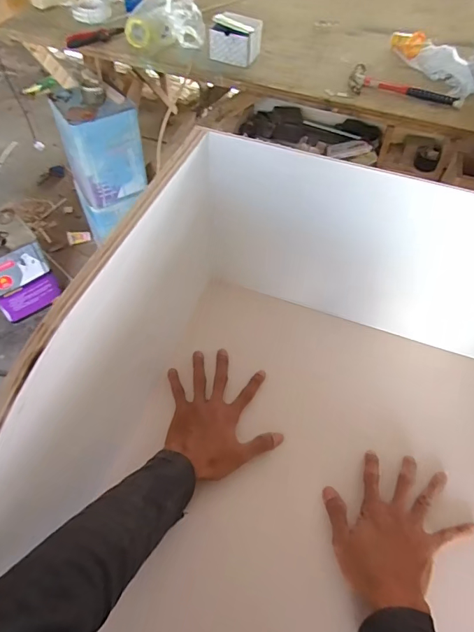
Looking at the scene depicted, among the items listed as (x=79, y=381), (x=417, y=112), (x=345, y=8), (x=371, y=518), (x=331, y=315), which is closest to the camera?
(x=79, y=381)

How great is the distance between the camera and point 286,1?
1.50 meters

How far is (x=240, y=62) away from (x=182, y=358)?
1.00 meters

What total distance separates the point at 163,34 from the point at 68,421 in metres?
1.23

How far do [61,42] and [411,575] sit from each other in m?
1.68

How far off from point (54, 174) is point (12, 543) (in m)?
2.02

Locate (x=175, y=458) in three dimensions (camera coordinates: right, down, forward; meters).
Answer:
(-0.069, 0.161, 0.477)

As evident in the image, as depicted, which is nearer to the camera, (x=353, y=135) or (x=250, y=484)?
(x=250, y=484)

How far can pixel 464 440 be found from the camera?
619 mm

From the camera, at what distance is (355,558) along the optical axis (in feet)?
1.50

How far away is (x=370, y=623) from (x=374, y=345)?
1.272ft

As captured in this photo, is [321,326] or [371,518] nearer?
[371,518]

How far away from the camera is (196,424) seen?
21.28 inches

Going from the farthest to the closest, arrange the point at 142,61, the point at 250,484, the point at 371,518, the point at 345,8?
the point at 345,8 > the point at 142,61 > the point at 250,484 > the point at 371,518

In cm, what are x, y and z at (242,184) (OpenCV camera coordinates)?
(0.7, -18.6, 59.7)

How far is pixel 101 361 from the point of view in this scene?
44.4 cm

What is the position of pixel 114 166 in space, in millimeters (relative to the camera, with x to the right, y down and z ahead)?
(-428, -520, 1474)

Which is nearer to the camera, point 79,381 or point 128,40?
point 79,381

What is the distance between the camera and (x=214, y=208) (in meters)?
0.59

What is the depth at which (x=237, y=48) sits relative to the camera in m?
1.21

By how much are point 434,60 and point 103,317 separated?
1.34 meters

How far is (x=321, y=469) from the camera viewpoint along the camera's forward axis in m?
0.58

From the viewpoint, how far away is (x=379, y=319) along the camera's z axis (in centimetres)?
68.1
